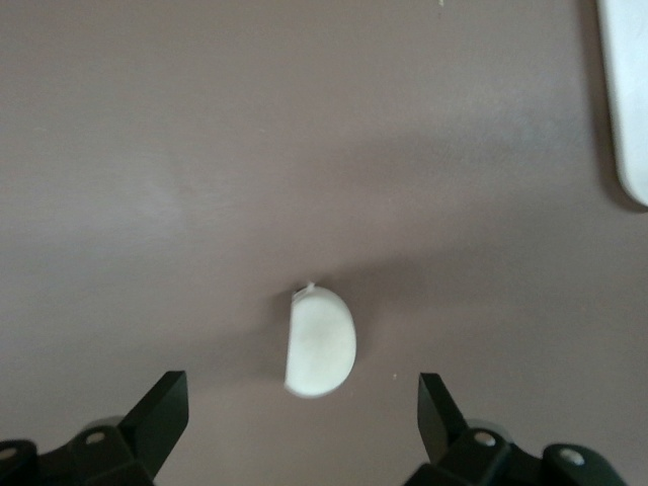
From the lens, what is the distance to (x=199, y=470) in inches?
11.09

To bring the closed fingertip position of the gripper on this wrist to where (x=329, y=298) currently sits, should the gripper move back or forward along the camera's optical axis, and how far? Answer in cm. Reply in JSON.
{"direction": "forward", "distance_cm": 7.7}

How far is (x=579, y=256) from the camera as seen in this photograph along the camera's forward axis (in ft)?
0.873

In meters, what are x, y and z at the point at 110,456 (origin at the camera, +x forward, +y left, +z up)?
(0.096, 0.053, -0.052)

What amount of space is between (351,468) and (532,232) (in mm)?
211

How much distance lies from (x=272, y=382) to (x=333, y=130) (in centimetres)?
17.5

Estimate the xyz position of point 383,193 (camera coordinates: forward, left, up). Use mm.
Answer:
(255, -36, 35)

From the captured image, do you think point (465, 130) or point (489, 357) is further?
point (489, 357)

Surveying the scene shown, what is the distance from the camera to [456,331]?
0.891 ft

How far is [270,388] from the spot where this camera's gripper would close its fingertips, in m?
0.119

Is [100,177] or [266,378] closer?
[100,177]

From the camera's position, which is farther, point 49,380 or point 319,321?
point 49,380

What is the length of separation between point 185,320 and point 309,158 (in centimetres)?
13.6

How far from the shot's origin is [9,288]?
25.6 cm

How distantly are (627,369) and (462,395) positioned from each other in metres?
0.121

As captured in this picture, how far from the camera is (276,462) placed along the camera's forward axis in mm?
283

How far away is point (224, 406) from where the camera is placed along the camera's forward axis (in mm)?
274

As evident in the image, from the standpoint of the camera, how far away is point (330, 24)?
0.237 m

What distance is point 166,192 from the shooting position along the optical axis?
25.0 centimetres

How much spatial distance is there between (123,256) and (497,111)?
0.851 feet

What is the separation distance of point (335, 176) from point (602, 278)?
0.650 ft

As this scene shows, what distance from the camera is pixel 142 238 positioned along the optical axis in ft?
0.833

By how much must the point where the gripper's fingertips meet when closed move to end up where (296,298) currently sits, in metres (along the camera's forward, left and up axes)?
(0.093, 0.010, 0.029)

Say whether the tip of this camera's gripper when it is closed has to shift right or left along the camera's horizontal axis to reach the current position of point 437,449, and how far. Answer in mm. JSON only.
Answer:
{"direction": "right", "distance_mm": 45}

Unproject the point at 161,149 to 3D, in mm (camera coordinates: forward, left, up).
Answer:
(245, 104, 62)
